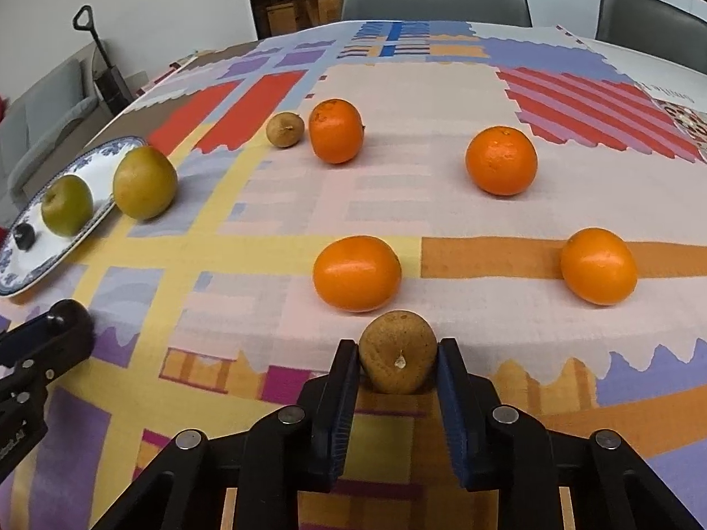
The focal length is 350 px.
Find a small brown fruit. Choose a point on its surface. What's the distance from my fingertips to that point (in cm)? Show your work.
Where the fingertips would meet: at (400, 352), depth ≈ 12.9 cm
Small brown fruit: at (396, 344), depth ≈ 10.2 cm
Forward = object depth - fingertip depth = 10.2 - 12.9 = -2.7 cm
Right of the fingertips ≈ -0.1 cm
Down from the fingertips ≈ -1.0 cm
Distance = √(forward² + right² + down²) = √((-2.7)² + (-0.1)² + (-1.0)²) = 2.9 cm
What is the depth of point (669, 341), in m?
0.120
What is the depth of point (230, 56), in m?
0.480
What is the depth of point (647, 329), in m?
0.126
